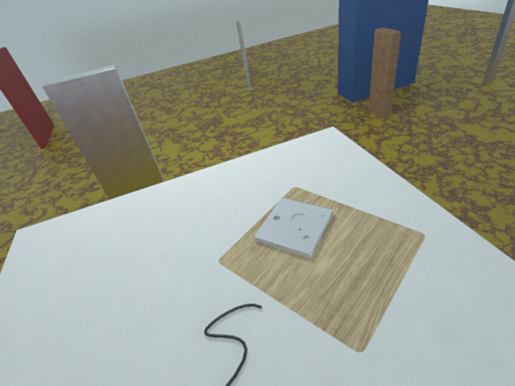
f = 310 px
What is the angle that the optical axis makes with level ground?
39°
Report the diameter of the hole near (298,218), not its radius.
42 mm
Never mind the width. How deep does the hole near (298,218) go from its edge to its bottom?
4 mm
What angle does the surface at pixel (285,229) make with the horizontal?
0°
